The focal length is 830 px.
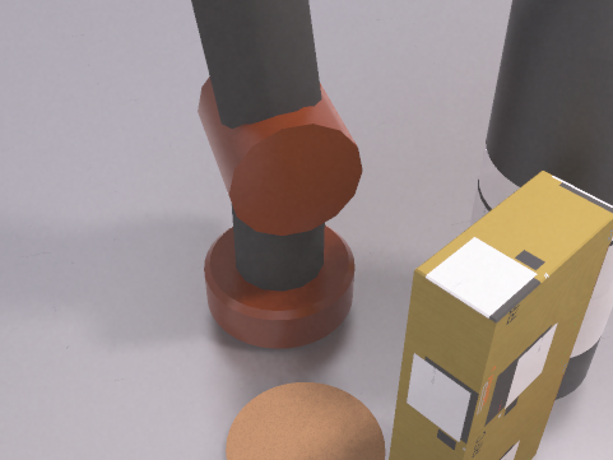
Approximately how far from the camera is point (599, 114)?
0.362m

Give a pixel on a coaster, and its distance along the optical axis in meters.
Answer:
(305, 452), 0.469 meters

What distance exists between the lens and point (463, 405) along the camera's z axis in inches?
13.54

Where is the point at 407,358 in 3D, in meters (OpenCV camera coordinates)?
(0.043, 0.055, 0.357)

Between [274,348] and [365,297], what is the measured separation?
0.077m

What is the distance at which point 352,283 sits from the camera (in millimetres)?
537

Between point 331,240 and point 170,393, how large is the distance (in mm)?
145

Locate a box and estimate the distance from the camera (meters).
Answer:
(490, 353), 0.316 meters

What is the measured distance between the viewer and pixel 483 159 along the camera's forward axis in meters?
0.436

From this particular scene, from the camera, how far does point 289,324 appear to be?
1.675ft

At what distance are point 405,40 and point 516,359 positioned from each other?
1.733 feet

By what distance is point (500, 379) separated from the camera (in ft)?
1.127

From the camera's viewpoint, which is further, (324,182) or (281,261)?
(281,261)

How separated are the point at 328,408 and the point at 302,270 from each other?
0.277 ft

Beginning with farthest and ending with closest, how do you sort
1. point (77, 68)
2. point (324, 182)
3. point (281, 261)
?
point (77, 68) > point (281, 261) > point (324, 182)

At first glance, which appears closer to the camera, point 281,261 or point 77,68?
point 281,261

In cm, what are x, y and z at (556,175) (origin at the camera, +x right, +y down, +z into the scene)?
(11.6, -2.5, 39.0)

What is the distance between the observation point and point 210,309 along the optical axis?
1.782 feet

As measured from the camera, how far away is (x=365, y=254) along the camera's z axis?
59.5 centimetres
